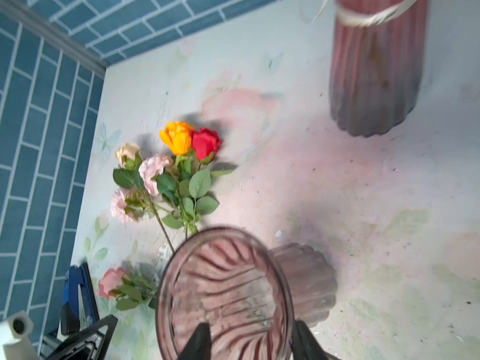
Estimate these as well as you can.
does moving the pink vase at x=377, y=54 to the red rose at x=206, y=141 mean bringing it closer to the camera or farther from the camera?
Farther.
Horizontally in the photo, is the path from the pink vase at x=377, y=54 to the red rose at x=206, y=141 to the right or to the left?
Left.
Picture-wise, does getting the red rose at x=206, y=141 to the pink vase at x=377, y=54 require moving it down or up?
Up.
